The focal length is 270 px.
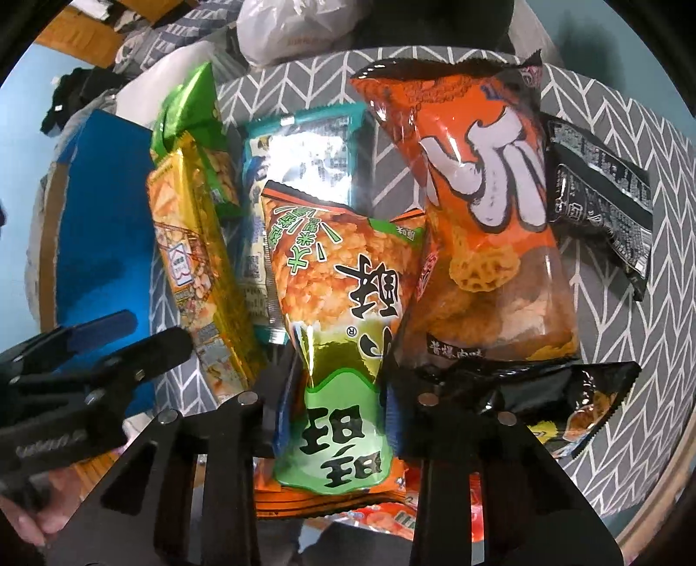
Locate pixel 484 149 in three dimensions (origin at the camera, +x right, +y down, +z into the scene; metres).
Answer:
(0.045, -0.040, 0.065)

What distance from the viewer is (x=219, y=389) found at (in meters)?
0.151

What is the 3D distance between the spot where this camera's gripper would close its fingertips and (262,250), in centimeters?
7.9

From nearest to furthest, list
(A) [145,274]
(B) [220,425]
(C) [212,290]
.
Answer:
(B) [220,425] < (C) [212,290] < (A) [145,274]

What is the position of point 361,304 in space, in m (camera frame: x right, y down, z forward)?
(0.008, 0.008, 0.088)

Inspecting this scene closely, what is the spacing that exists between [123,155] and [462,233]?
0.902ft

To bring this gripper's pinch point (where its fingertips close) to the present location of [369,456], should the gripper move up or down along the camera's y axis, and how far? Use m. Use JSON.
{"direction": "down", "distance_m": 0.023}

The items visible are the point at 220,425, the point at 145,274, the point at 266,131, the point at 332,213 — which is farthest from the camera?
the point at 145,274

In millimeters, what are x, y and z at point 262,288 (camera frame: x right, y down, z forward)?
(-46, 4, 163)

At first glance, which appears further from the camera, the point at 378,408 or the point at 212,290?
the point at 212,290

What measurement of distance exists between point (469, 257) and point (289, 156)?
12.7 centimetres

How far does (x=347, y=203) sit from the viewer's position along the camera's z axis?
145 mm

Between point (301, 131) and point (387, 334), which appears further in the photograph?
point (301, 131)

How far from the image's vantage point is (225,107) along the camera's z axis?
20.1 cm

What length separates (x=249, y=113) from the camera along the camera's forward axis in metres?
0.191

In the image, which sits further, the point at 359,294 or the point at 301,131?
the point at 301,131

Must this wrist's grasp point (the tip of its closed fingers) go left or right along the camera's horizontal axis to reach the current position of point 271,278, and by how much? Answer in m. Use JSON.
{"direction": "left", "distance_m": 0.040}

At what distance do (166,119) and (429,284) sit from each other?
0.655 feet

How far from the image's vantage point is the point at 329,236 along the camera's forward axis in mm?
96

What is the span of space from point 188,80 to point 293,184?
0.416 feet

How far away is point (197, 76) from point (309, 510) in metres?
0.258

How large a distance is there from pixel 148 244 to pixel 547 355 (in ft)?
1.054

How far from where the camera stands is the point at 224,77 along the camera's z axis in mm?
816

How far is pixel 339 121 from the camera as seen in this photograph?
147 mm

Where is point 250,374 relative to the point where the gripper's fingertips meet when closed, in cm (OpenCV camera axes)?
(-5.1, 1.8, 1.6)

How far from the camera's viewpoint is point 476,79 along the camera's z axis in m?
0.070

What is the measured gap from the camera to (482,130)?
65 millimetres
